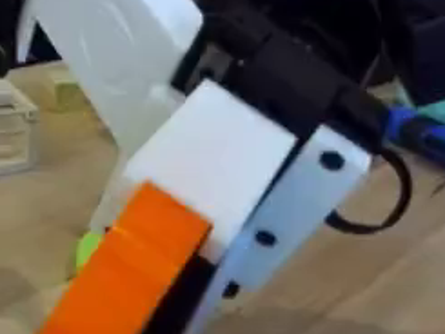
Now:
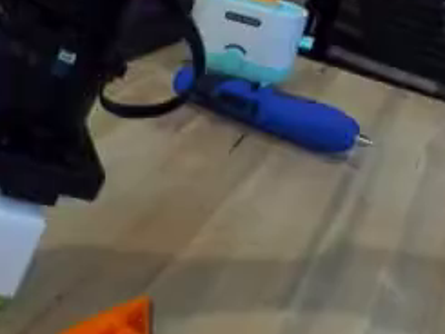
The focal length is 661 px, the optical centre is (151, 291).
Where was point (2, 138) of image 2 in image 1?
hidden
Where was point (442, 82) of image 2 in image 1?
out of view
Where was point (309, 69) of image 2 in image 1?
out of view
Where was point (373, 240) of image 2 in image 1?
out of view
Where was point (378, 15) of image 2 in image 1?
out of view
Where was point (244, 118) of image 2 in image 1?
out of view
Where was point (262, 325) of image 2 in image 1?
out of view
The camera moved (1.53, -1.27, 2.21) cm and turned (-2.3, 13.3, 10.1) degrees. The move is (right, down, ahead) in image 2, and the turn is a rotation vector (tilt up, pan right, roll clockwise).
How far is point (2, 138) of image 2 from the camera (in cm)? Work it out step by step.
Same point in image 1: hidden, so can't triangulate
Estimated depth ~ 28.9 cm
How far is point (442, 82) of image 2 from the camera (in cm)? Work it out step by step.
Same point in image 1: out of view, so can't triangulate
Estimated depth ~ 168.7 cm
